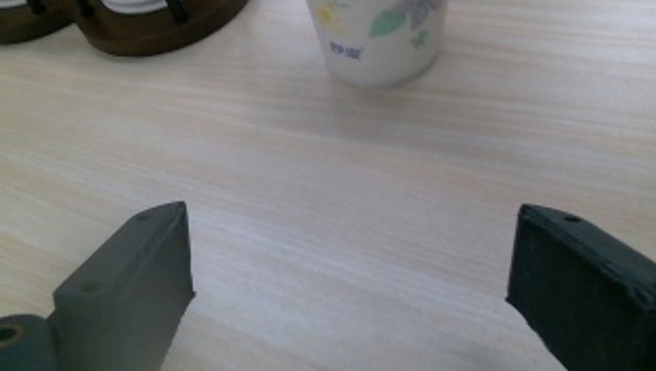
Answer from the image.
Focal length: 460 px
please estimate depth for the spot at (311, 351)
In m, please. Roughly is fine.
0.14
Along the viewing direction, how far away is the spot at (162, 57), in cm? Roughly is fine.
24
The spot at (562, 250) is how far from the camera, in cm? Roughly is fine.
8
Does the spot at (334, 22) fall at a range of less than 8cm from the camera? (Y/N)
N
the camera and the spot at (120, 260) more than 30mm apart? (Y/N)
Y
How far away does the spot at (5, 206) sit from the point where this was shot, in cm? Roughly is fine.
20
